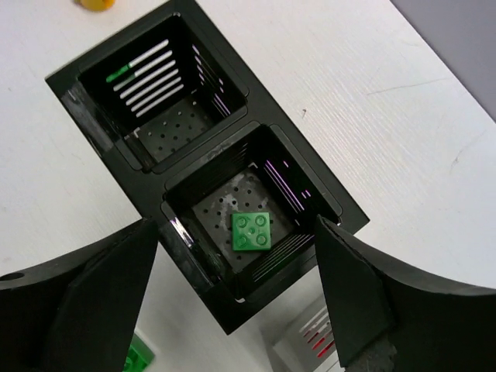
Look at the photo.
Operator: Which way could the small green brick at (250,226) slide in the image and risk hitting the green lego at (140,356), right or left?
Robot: Left.
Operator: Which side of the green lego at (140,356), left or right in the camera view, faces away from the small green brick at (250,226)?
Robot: Left.
